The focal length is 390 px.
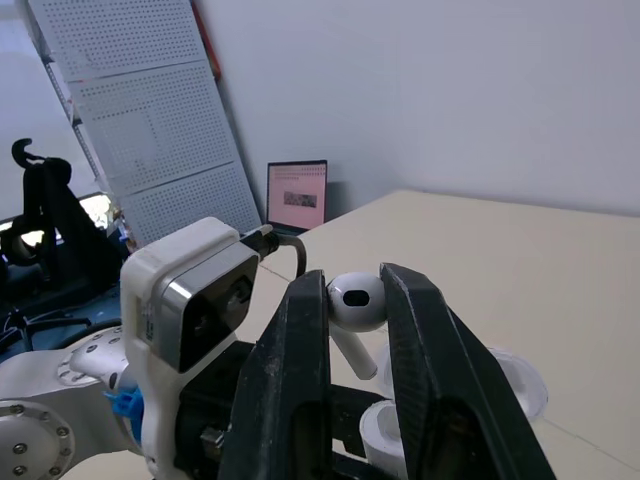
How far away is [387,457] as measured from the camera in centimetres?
10.8

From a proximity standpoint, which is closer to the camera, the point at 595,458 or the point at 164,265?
the point at 164,265

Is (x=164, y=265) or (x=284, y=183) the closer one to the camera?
(x=164, y=265)

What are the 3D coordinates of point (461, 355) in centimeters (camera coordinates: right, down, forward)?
(2.4, 1.9, 6.6)

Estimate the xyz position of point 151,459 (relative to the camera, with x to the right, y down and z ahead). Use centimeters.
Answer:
(-6.4, 8.2, 14.5)

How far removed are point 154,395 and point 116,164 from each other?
1308 millimetres

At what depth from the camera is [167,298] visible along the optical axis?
12.0cm

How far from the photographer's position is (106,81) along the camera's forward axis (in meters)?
1.185

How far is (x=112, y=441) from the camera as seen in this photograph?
19.0 cm

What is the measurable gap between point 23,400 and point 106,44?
1298 millimetres

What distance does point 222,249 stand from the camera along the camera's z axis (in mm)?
141

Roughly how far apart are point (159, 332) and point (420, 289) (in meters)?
0.088

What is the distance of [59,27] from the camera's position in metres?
1.079

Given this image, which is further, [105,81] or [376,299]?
[105,81]

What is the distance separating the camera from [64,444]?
0.592 feet

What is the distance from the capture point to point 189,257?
0.131 m

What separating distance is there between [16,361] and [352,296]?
199 mm

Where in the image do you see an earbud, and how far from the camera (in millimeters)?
[357, 298], 100 millimeters
